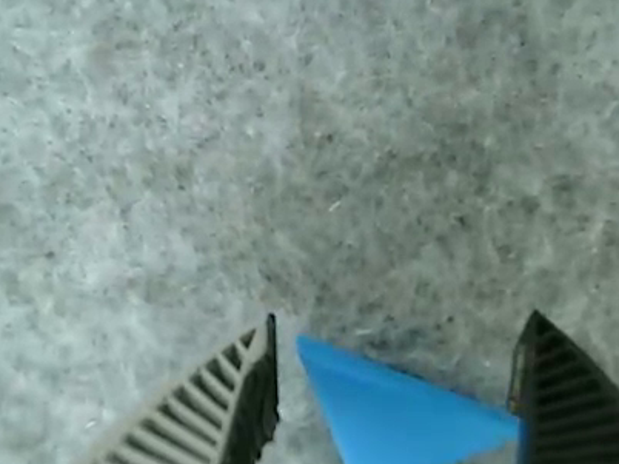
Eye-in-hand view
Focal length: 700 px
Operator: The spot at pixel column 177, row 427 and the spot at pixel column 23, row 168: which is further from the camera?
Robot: The spot at pixel column 23, row 168.
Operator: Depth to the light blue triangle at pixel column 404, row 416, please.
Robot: 130 millimetres.
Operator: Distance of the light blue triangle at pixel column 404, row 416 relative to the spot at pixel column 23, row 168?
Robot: 85 millimetres.
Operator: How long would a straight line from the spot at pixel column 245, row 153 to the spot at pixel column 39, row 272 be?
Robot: 45 millimetres.
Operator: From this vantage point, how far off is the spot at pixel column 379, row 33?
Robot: 134 millimetres.
